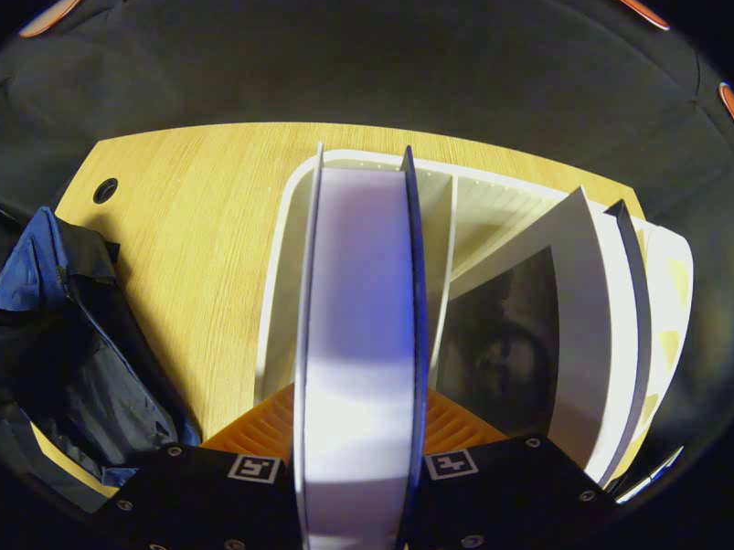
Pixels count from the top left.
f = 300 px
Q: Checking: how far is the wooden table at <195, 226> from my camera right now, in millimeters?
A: I'd estimate 322 mm.
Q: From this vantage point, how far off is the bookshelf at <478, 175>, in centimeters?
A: Close to 14.3 cm.
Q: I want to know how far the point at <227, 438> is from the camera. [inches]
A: About 3.0 in.
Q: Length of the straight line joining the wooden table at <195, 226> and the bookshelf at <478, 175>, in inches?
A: 13.0 in or so.
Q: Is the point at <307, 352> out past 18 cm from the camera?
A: No
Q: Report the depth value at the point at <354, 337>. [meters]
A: That's 0.091 m.
